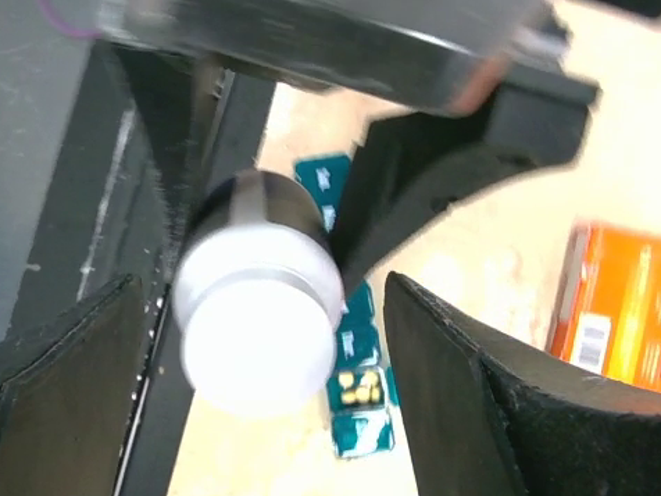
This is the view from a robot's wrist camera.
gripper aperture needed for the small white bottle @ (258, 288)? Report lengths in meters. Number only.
0.049
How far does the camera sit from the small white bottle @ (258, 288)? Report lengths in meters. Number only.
0.133
